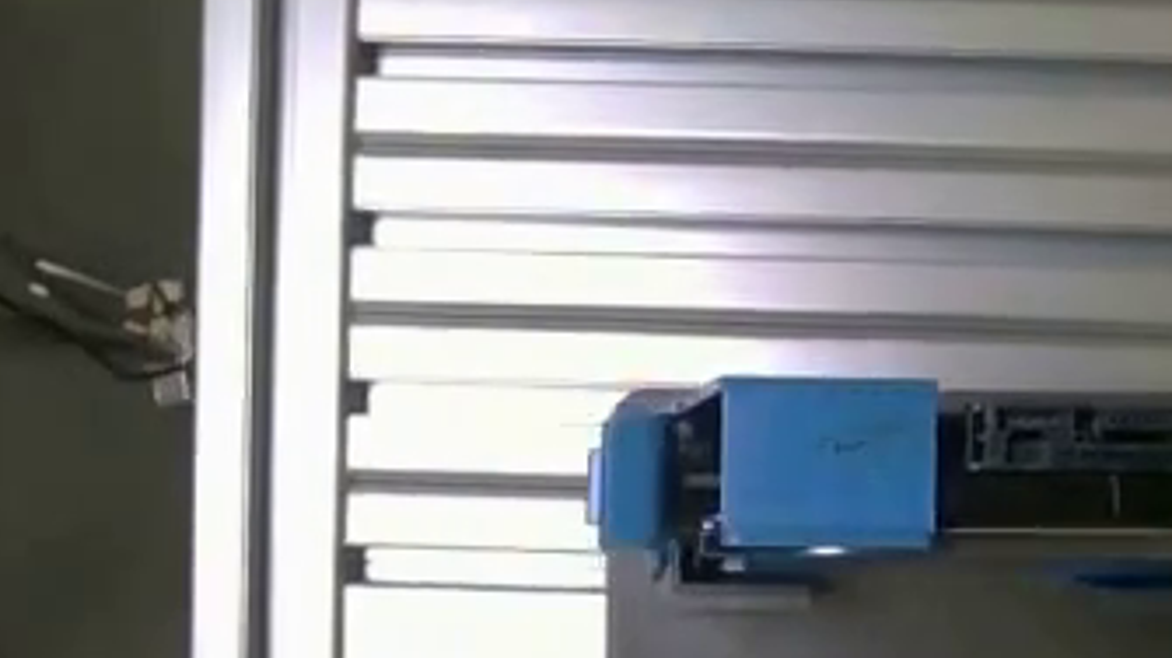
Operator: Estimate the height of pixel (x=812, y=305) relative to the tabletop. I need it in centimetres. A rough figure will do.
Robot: 0 cm
